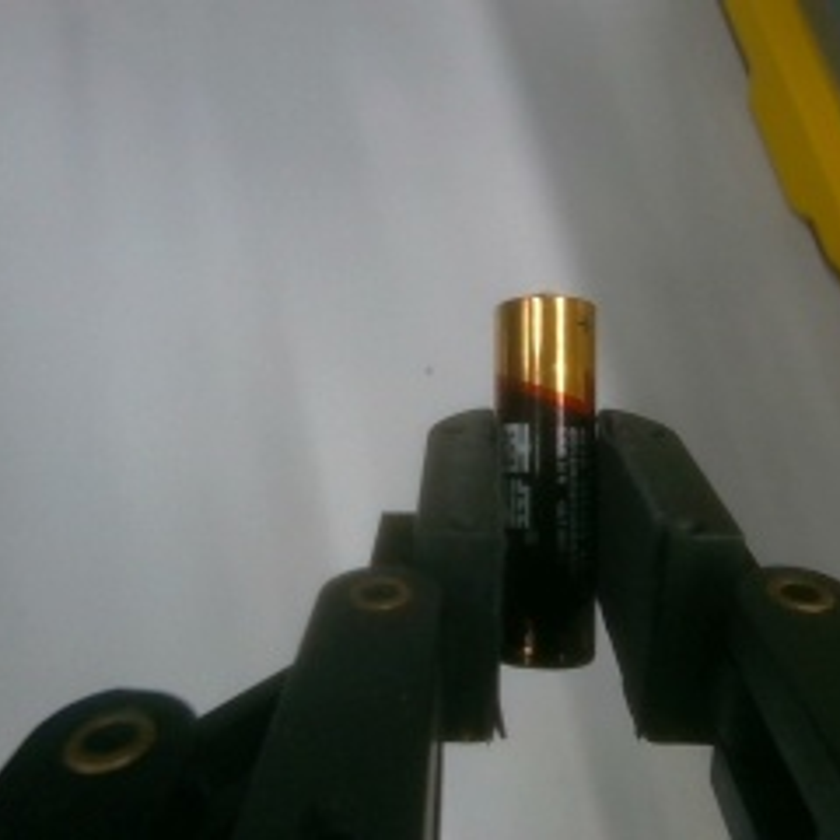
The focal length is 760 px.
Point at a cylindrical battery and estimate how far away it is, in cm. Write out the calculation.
Location: (540, 477)
Endpoints: (547, 295), (547, 666)
Size in pixels = 666 - 295 = 371 px
Physical size: about 4.2 cm
Distance from the camera = focal length * physical size / size in pixels = 760 * 4.2 / 371 = 8.6 cm
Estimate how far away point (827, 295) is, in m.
0.262
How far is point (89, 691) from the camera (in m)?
0.186
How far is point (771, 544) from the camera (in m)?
0.230
